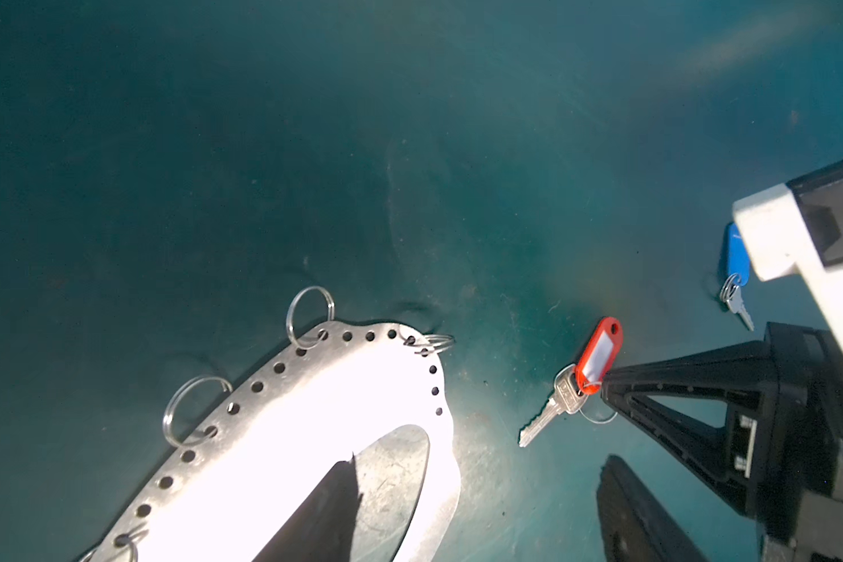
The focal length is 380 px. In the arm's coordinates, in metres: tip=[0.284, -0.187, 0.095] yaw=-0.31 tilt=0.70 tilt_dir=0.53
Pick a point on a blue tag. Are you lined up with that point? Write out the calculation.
Blue tag: at (736, 266)
Going straight down, the gripper lands at: (377, 388)
Gap right in the image ~ 0.277 m
Gap up in the image ~ 0.051 m
Image right, in the arm's axes = (cos(yaw), sin(yaw)) = (cos(-0.31), sin(-0.31)) = (0.952, -0.305)
Image up, in the arm's axes = (-sin(yaw), cos(yaw)) = (0.305, 0.952)
Move = gap right * image right + gap up * image up = 0.277 * (0.952, -0.305) + 0.051 * (0.305, 0.952) = (0.279, -0.036) m
Goal = tip + move = (0.284, -0.187) + (0.279, -0.036) = (0.563, -0.223) m
Distance to move = sqrt(0.279**2 + (-0.036)**2) = 0.281 m
Lined up (within 0.02 m)? 0.281 >= 0.02, so no
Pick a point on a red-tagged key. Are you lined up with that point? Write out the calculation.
Red-tagged key: at (604, 347)
Going straight down, the gripper lands at: (377, 388)
Gap right in the image ~ 0.135 m
Gap up in the image ~ 0.004 m
Image right, in the arm's axes = (cos(yaw), sin(yaw)) = (cos(-0.31), sin(-0.31)) = (0.952, -0.305)
Image up, in the arm's axes = (-sin(yaw), cos(yaw)) = (0.305, 0.952)
Move = gap right * image right + gap up * image up = 0.135 * (0.952, -0.305) + 0.004 * (0.305, 0.952) = (0.130, -0.037) m
Goal = tip + move = (0.284, -0.187) + (0.130, -0.037) = (0.414, -0.224) m
Distance to move = sqrt(0.130**2 + (-0.037)**2) = 0.135 m
Lined up (within 0.02 m)? 0.135 >= 0.02, so no
